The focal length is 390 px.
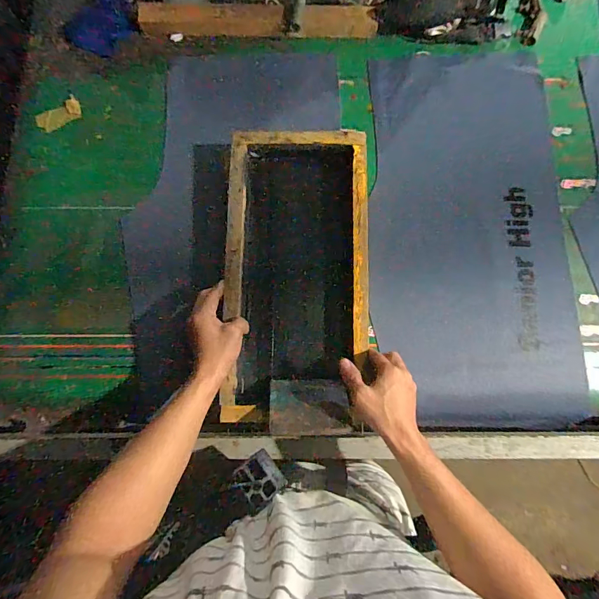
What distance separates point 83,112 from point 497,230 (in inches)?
29.97

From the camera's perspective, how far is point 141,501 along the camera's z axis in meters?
0.427

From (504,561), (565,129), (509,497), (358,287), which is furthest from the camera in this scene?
(509,497)

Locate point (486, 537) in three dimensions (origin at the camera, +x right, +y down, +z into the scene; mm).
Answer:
(196, 250, 420)

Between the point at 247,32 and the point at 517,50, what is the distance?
0.511 metres

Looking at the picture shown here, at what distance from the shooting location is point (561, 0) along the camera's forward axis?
0.762 meters

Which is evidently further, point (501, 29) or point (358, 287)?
point (501, 29)

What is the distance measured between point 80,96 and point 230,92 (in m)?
0.272

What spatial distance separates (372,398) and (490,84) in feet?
2.054

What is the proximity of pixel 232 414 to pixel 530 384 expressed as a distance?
0.452 metres

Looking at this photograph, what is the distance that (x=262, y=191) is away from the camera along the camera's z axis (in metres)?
0.630

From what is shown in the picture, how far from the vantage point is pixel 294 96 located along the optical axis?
2.389ft

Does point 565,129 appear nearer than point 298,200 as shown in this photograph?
No

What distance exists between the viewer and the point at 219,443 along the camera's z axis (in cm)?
61.5

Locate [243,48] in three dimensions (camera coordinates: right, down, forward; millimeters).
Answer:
(-105, -476, 741)

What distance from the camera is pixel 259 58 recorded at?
734 mm

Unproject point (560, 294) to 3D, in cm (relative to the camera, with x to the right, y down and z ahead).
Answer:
(42.1, -0.9, 63.9)

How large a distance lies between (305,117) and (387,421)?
549 millimetres

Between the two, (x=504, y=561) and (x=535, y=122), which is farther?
(x=535, y=122)

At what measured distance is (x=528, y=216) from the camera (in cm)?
66.9

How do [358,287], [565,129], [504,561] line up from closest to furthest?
1. [504,561]
2. [358,287]
3. [565,129]

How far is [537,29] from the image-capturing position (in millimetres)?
745

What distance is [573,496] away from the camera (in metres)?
1.518
